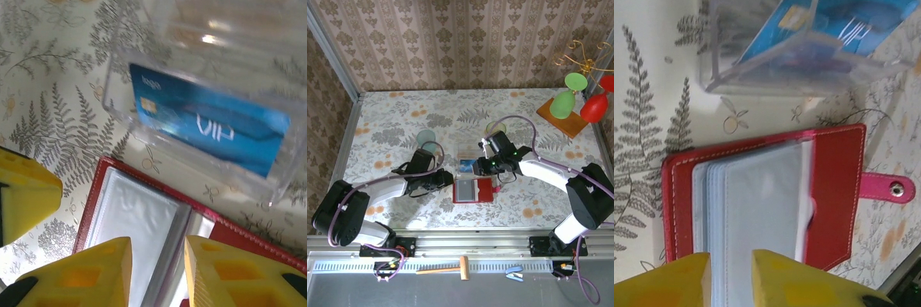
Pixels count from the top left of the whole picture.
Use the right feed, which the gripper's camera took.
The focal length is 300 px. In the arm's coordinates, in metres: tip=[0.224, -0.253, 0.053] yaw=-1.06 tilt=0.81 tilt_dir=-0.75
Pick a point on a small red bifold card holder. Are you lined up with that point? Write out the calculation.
Small red bifold card holder: at (834, 193)
Where the gripper would land if lowered straight down: (673, 232)
Gap right in the image ≈ 0.124 m
Gap up in the image ≈ -0.017 m, after correcting for the viewing angle (in raw pixels, the point is above the landing spot)
Image right, in the arm's axes = (cos(yaw), sin(yaw)) = (cos(-1.06), sin(-1.06)) = (0.489, -0.872)
Image up, in the arm's axes = (-sin(yaw), cos(yaw)) = (0.872, 0.489)
Move = gap right * image right + gap up * image up = 0.124 * (0.489, -0.872) + (-0.017) * (0.872, 0.489) = (0.046, -0.116) m
Goal = tip + move = (0.224, -0.253) + (0.046, -0.116) = (0.270, -0.369) m
Distance to move = sqrt(0.046^2 + (-0.116)^2) = 0.125 m
Lined up (within 0.02 m)? 0.125 >= 0.02, so no
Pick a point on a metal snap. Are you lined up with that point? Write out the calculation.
Metal snap: at (897, 190)
Where the gripper would land if lowered straight down: (673, 232)
Gap right in the image ≈ 0.179 m
Gap up in the image ≈ -0.024 m, after correcting for the viewing angle (in raw pixels, the point is above the landing spot)
Image right, in the arm's axes = (cos(yaw), sin(yaw)) = (cos(-1.06), sin(-1.06)) = (0.489, -0.872)
Image up, in the arm's axes = (-sin(yaw), cos(yaw)) = (0.872, 0.489)
Move = gap right * image right + gap up * image up = 0.179 * (0.489, -0.872) + (-0.024) * (0.872, 0.489) = (0.067, -0.168) m
Goal = tip + move = (0.224, -0.253) + (0.067, -0.168) = (0.291, -0.421) m
Distance to move = sqrt(0.067^2 + (-0.168)^2) = 0.181 m
Lined up (within 0.02 m)? 0.181 >= 0.02, so no
